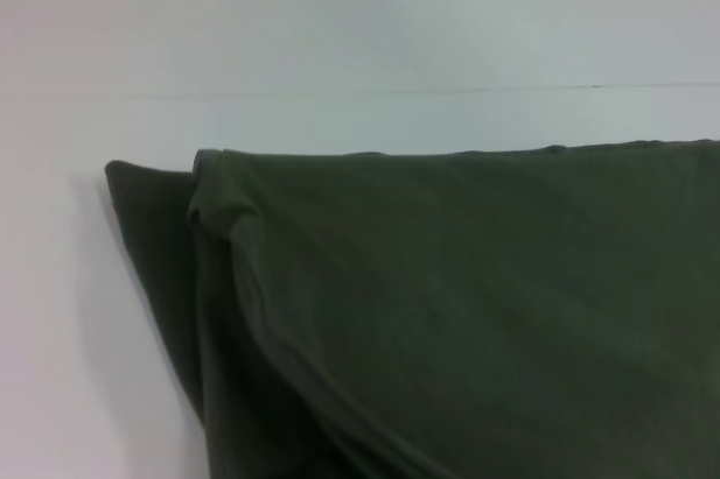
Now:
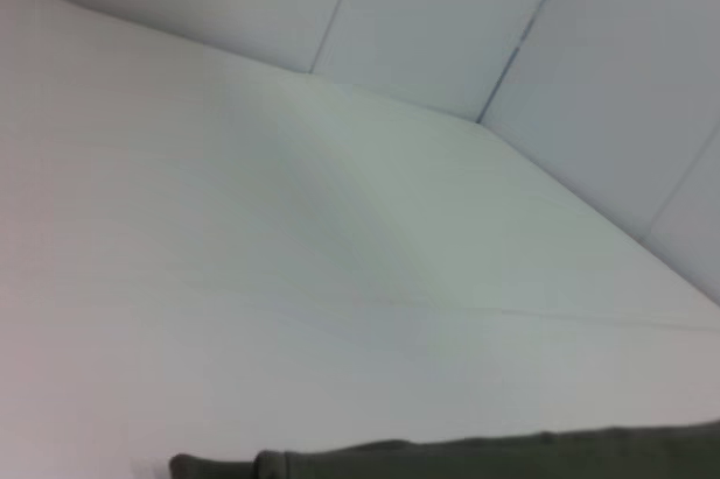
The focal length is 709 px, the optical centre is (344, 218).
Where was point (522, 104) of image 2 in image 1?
out of view
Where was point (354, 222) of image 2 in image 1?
[405, 4]
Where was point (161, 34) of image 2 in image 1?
out of view
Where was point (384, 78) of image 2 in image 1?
out of view
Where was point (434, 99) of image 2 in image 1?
out of view
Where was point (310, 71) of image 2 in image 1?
out of view
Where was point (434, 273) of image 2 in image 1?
[507, 56]
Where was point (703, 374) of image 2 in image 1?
out of view
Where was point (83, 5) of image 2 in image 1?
out of view
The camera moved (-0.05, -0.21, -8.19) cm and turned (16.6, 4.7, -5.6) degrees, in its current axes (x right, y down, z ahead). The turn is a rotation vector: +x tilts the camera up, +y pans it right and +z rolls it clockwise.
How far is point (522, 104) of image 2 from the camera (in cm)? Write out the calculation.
Same point in image 1: out of view, so can't triangulate
Depth by eye ≈ 123.9 cm
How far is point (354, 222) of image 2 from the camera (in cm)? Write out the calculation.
Same point in image 1: (405, 4)
Lens distortion: small
Corrected for the turn = (405, 4) rotated by (-16.6, -4.7, 5.6) degrees = (355, 220)
Shift in y = 220 − 222 = -2 px, too small to triangulate
Depth by eye ≈ 65.2 cm
